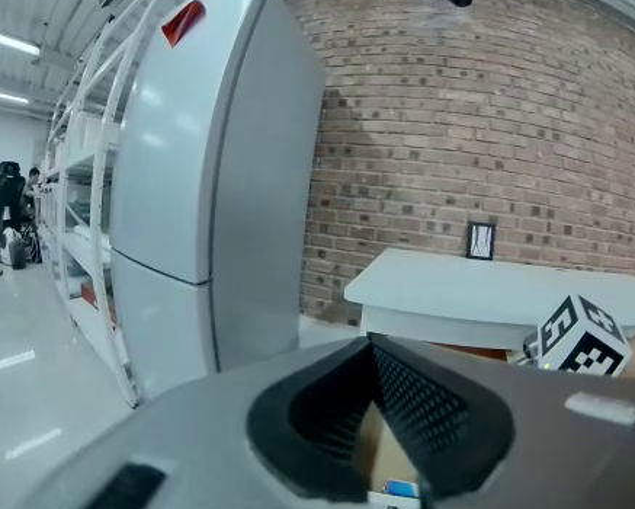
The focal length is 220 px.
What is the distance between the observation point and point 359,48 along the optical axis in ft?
2.548

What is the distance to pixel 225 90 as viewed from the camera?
1.334ft

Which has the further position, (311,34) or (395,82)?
(311,34)

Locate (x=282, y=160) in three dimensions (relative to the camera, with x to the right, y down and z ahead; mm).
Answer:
(-122, -304, 688)

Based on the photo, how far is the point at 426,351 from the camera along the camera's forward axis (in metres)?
0.086

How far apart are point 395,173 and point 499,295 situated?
2.108 feet

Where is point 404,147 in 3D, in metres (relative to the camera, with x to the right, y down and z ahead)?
(0.348, -0.443, 0.784)

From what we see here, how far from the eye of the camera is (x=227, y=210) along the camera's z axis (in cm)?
52.8

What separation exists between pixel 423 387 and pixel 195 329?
555 mm

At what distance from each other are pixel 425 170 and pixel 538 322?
2.347ft

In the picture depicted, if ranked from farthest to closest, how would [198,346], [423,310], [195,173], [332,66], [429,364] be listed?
[332,66]
[198,346]
[195,173]
[423,310]
[429,364]

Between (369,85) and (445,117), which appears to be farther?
(369,85)

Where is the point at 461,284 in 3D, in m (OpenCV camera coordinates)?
(0.313, 0.073, 0.415)

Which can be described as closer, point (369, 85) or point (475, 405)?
point (475, 405)

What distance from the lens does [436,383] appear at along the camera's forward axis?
0.194 ft

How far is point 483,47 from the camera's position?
0.543m

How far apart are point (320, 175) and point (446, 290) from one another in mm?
757

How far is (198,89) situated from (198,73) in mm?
50

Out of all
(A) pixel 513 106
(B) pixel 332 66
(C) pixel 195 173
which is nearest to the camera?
(C) pixel 195 173

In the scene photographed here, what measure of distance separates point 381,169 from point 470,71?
2.028ft

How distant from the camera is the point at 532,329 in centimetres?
26.4

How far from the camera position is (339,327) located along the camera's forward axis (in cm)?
100.2

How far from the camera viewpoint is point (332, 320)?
1.031m
